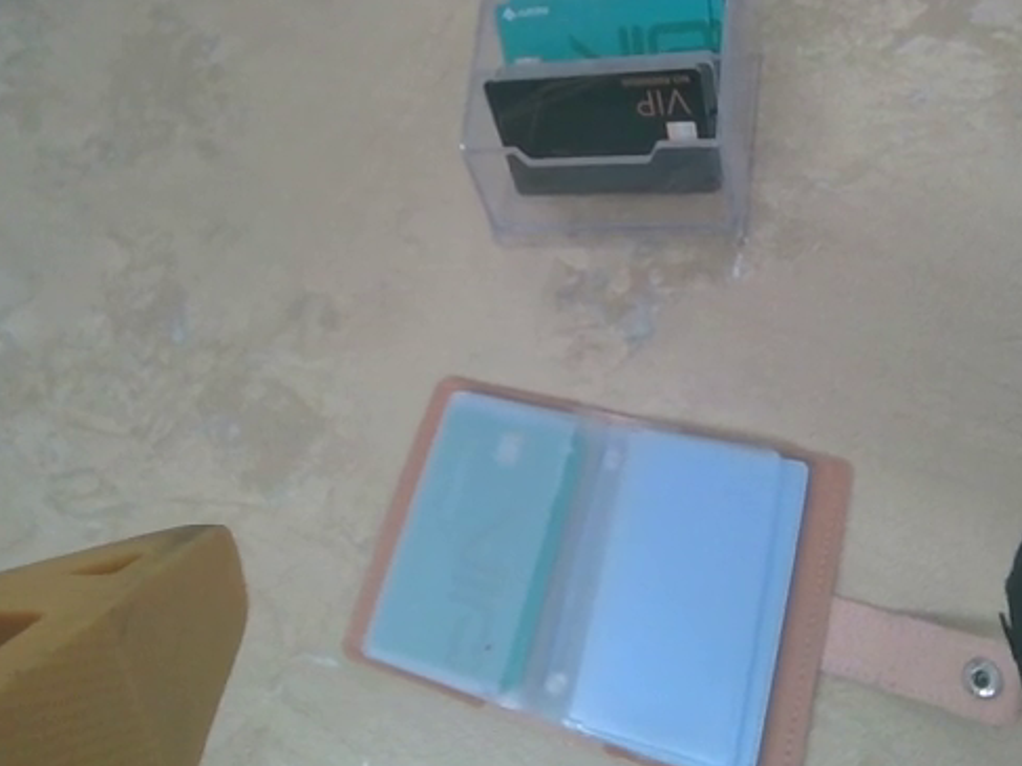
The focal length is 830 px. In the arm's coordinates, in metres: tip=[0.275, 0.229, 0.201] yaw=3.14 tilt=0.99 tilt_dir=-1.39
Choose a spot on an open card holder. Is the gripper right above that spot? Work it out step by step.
Open card holder: pixel (825, 567)
Going straight down, the gripper lands at: (792, 657)
Error right in the picture ≈ 0.013 m
Error up in the picture ≈ 0.026 m
Picture right, in the arm's axes = (cos(yaw), sin(yaw)) = (cos(3.14), sin(3.14)) = (-1.000, 0.002)
Picture up, in the arm's axes = (-sin(yaw), cos(yaw)) = (-0.002, -1.000)
Move = error right × picture right + error up × picture up = 0.013 × (-1.000, 0.002) + 0.026 × (-0.002, -1.000) = (-0.013, -0.026) m
Target = tip + move = (0.275, 0.229) + (-0.013, -0.026) = (0.262, 0.203) m
Length of the move = √((-0.013)² + (-0.026)²) = 0.029 m
Lined up (within 0.02 m)? 0.029 ≥ 0.02, so no
